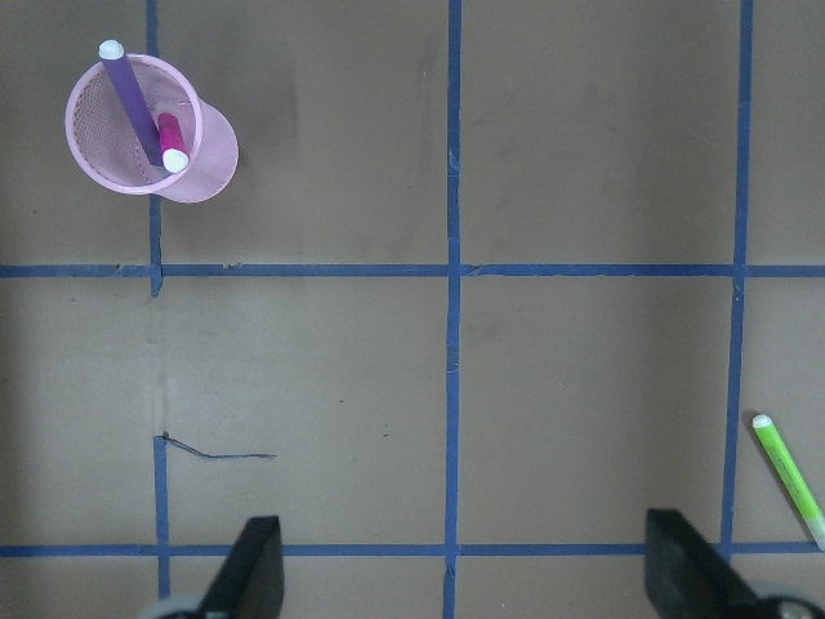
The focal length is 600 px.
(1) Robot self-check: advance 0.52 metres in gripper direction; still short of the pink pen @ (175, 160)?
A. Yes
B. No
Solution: B. No
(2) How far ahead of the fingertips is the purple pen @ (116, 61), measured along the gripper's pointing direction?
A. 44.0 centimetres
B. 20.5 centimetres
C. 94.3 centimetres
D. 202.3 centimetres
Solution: B. 20.5 centimetres
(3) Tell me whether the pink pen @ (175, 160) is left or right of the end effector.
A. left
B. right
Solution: A. left
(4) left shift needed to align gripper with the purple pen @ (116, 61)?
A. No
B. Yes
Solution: B. Yes
